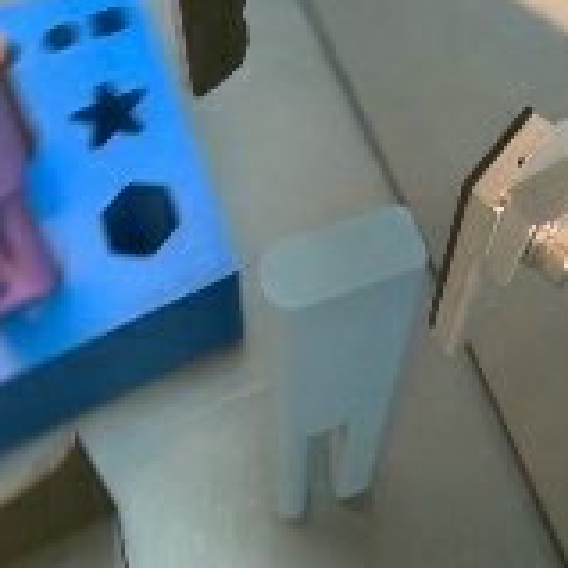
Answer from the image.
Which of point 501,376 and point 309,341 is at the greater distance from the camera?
point 501,376

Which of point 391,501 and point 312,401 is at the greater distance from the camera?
point 391,501

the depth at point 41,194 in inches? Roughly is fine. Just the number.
13

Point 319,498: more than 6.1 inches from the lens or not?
yes

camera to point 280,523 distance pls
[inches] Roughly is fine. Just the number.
11

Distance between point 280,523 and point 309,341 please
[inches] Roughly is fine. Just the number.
5

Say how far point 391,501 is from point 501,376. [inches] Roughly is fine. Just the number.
3

